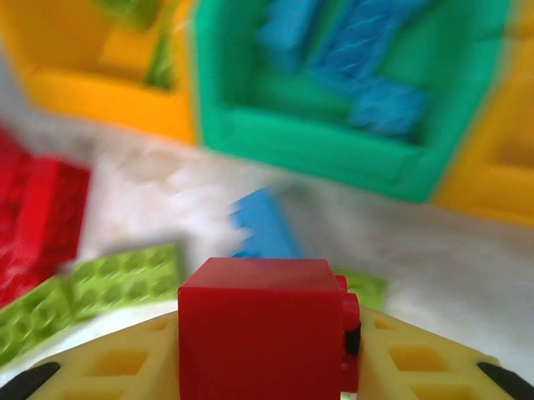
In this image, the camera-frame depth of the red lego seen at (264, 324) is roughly 7.3cm.
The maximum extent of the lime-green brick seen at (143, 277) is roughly 6.7cm.
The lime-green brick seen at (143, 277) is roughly 3.0cm across.
